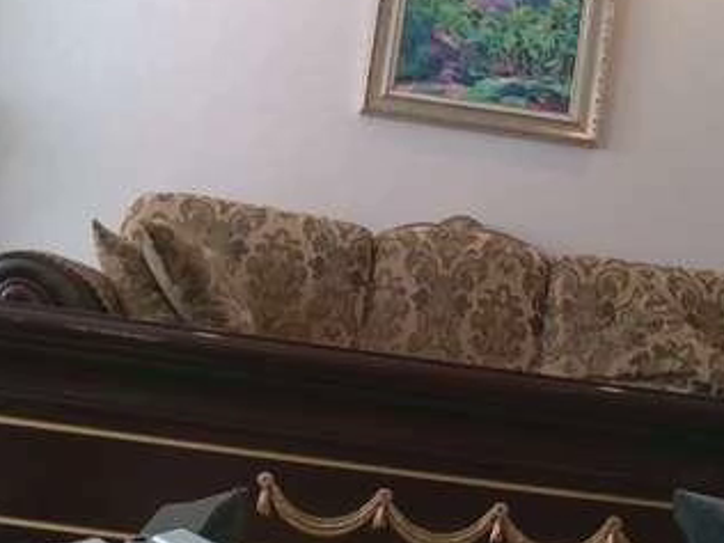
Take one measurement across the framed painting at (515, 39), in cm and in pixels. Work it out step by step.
Real size ≈ 79.3 cm
Edges: (376, 20), (608, 53)
Apparent size = √((608 - 376)² + (53 - 20)²) = 234 px
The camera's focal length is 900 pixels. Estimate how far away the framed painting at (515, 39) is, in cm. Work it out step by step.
Distance from the camera = focal length · real size / apparent size = 900 · 79.3 / 234 = 305.0 cm
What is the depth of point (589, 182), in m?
3.025
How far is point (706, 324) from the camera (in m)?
2.643
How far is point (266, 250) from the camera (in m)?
2.632
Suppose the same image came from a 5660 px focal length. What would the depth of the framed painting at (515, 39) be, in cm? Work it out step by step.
Distance from the camera = focal length · real size / apparent size = 5660 · 79.3 / 234 = 1918.1 cm
